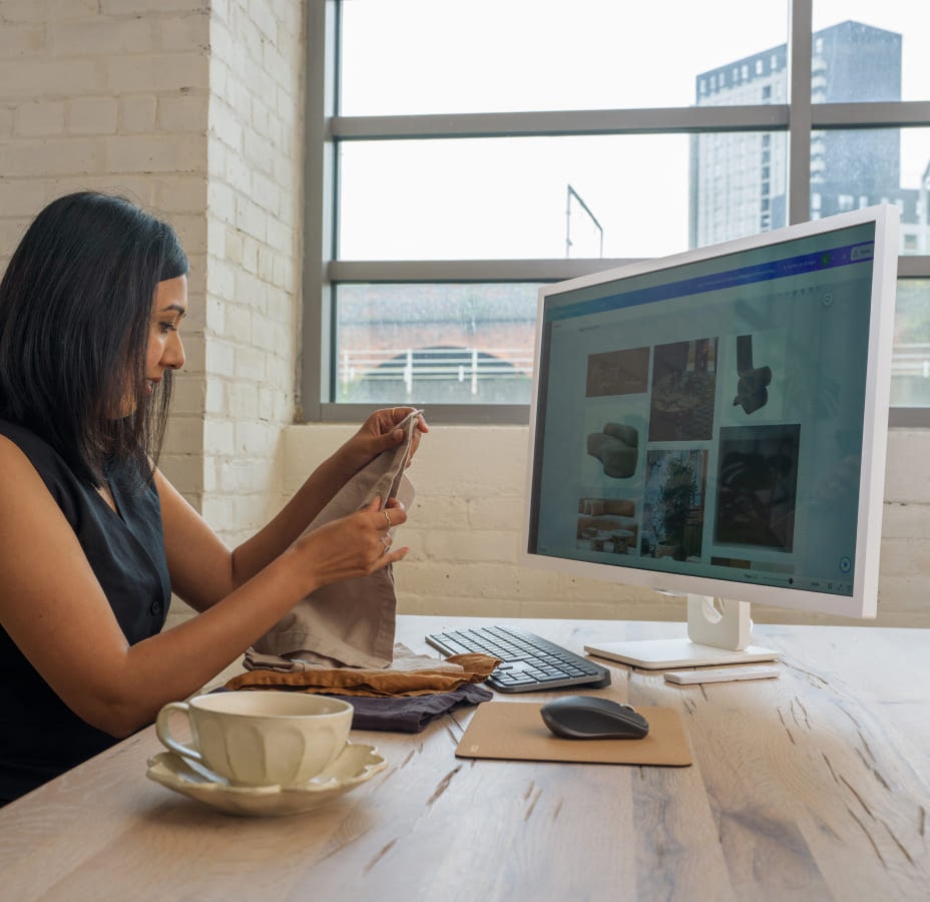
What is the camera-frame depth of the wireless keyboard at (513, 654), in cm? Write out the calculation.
Opposite edges: (425, 641), (611, 681)
Real size across the line of sight ≈ 23.5 cm
Size in pixels = sqrt((611 - 425)^2 + (681 - 641)^2) = 190 px
Focal length ≈ 980 px
Depth = focal length * real size / size in pixels = 980 * 23.5 / 190 = 121.2 cm
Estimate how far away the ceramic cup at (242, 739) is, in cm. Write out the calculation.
Opposite edges: (156, 732), (350, 732)
Real size across the line of sight ≈ 13.1 cm
Size in pixels = 350 - 156 = 194 px
Depth = focal length * real size / size in pixels = 980 * 13.1 / 194 = 66.2 cm
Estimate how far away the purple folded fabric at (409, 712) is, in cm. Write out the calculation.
Opposite edges: (353, 711), (492, 697)
Real size across the line of sight ≈ 13.7 cm
Size in pixels = sqrt((492 - 353)^2 + (711 - 697)^2) = 140 px
Depth = focal length * real size / size in pixels = 980 * 13.7 / 140 = 95.9 cm
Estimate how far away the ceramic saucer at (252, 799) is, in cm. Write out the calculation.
Opposite edges: (147, 776), (386, 765)
Real size across the line of sight ≈ 16.4 cm
Size in pixels = sqrt((386 - 147)^2 + (776 - 765)^2) = 239 px
Depth = focal length * real size / size in pixels = 980 * 16.4 / 239 = 67.2 cm
